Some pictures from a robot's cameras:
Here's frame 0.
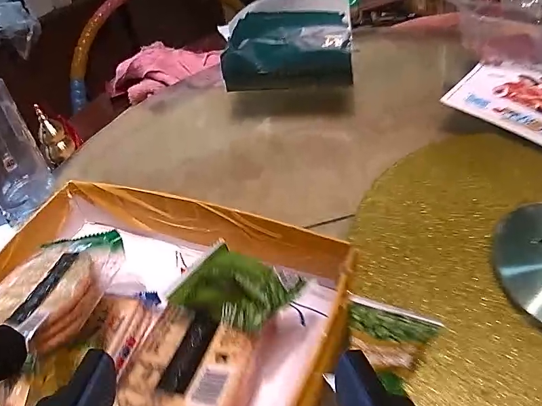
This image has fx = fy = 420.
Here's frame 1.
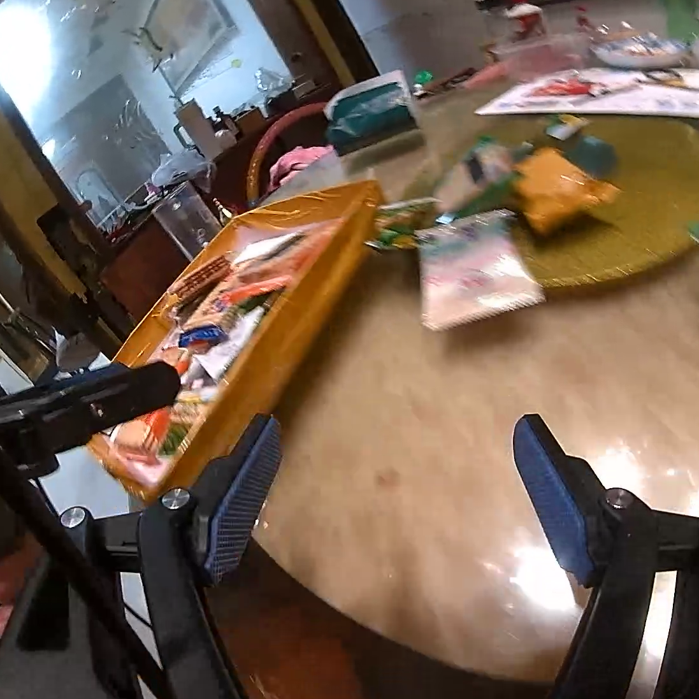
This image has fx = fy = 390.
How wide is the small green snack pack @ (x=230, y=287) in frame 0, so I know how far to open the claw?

4.9 centimeters

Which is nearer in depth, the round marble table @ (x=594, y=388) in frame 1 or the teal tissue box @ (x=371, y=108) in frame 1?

the round marble table

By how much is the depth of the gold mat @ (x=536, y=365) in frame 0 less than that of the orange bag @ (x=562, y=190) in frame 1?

5.7 centimeters

